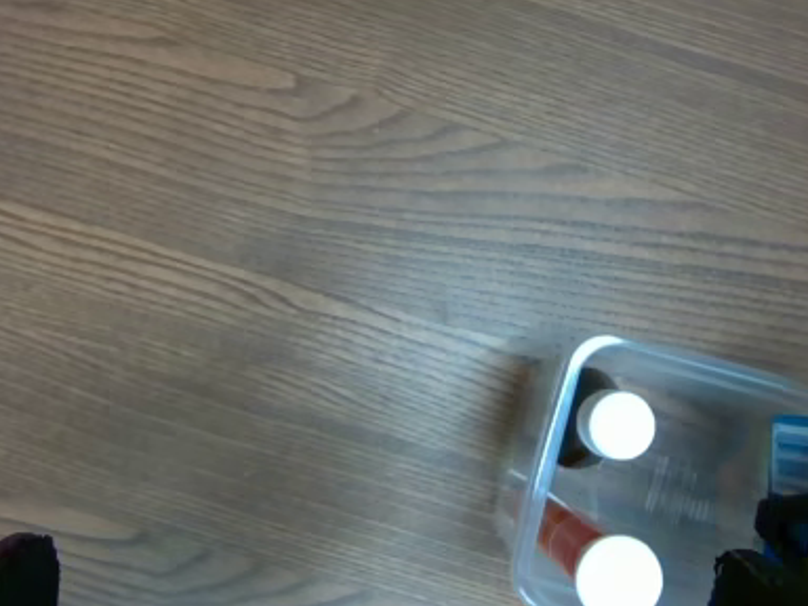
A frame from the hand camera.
1. Estimate the left/right move needed to align the gripper with the white cap located at (619,575).
Right by 3.7 inches.
2. Estimate the left/right move needed to align the gripper with the container located at (676,497).
Right by 7.0 inches.
3. How far forward is the container located at (676,497), measured from the fingertips along where the gripper points?
10.1 inches.
